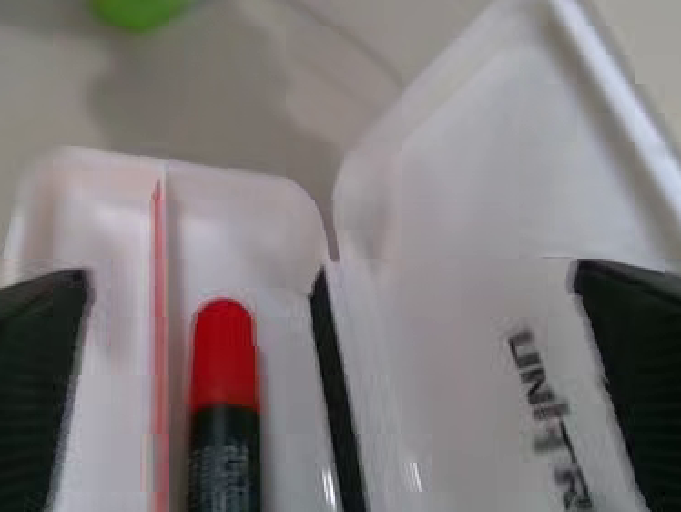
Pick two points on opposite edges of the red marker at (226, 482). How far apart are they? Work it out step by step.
True size ≈ 1.6 cm
Edge pixels: (188, 482), (259, 482)
Size in the image = 259 - 188 = 71 px
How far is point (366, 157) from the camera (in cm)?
20.7
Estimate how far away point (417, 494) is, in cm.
16.8
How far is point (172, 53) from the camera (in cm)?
27.1
